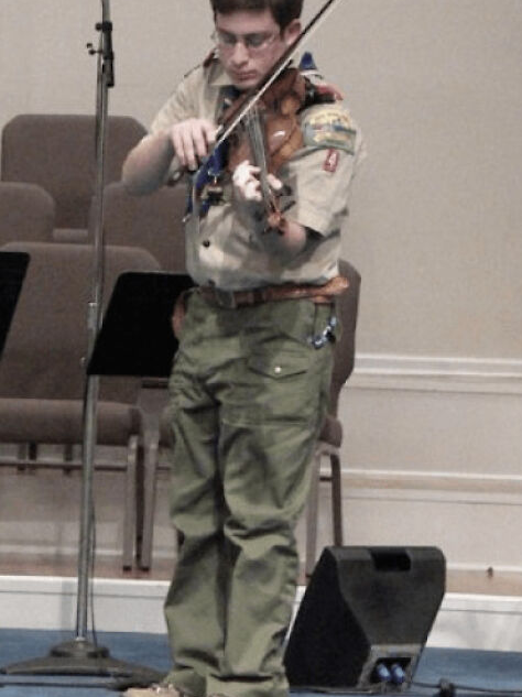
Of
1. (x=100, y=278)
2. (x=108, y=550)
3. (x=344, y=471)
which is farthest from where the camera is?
(x=344, y=471)

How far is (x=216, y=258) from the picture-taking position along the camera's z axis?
6303 millimetres

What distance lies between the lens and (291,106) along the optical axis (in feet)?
20.8

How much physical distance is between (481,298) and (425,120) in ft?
2.34

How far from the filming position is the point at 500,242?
45.1 ft

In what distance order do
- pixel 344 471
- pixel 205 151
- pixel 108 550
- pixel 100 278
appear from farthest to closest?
pixel 344 471, pixel 108 550, pixel 100 278, pixel 205 151

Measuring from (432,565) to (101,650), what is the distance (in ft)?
2.58

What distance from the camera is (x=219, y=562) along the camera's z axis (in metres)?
6.63

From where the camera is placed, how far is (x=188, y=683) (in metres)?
6.61

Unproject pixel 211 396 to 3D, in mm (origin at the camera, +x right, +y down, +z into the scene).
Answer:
(-88, 87, 6525)

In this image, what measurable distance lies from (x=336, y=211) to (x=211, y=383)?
0.40 metres

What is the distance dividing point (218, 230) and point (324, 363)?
0.38 m

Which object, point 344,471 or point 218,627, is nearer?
point 218,627

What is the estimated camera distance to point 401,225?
13747 millimetres

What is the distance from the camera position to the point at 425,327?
13.7 metres

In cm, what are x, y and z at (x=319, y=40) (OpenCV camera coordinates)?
(22, -117, 1366)

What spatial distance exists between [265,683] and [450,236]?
24.7 ft

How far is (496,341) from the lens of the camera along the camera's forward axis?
45.0 ft

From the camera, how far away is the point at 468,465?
1262cm

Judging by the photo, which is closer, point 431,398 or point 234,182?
point 234,182

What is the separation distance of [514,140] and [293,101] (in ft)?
24.5

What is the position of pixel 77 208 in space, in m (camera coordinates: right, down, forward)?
(-0.64, -0.49, 12.69)

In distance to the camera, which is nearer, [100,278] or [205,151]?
[205,151]
